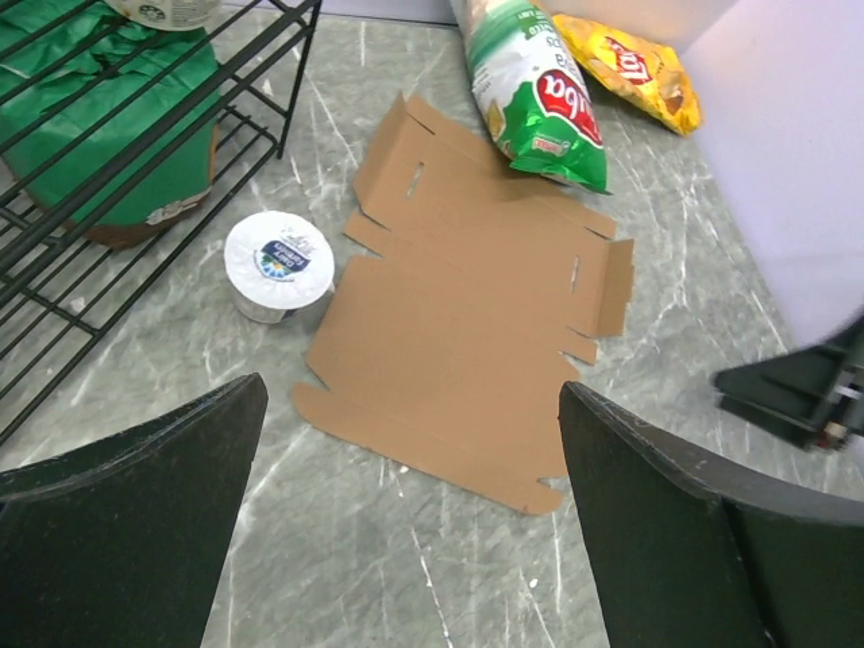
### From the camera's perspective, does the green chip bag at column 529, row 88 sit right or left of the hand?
right

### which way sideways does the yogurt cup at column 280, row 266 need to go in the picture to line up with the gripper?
right

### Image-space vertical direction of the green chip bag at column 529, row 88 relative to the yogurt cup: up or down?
up

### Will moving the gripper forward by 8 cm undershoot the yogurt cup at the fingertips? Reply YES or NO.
YES.

